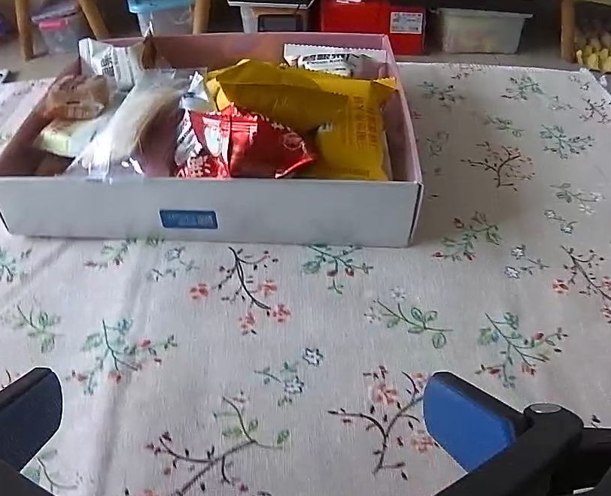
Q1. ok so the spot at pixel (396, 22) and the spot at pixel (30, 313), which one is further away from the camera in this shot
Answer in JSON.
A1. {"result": "spot at pixel (396, 22)"}

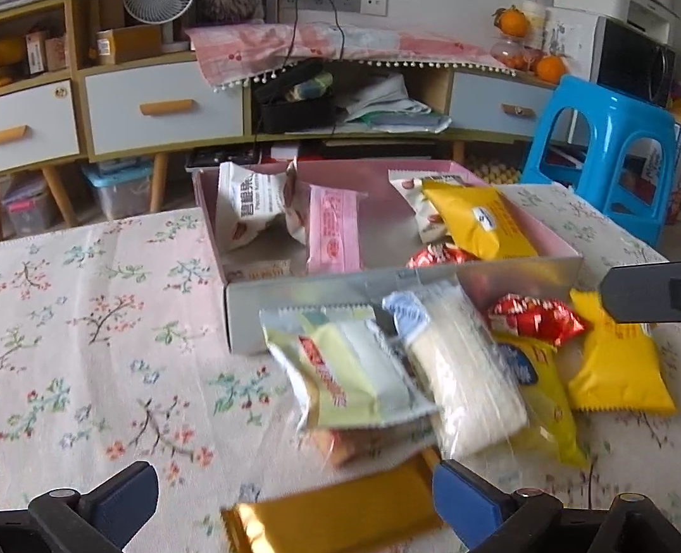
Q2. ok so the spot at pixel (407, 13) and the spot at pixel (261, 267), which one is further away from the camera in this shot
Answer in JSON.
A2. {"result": "spot at pixel (407, 13)"}

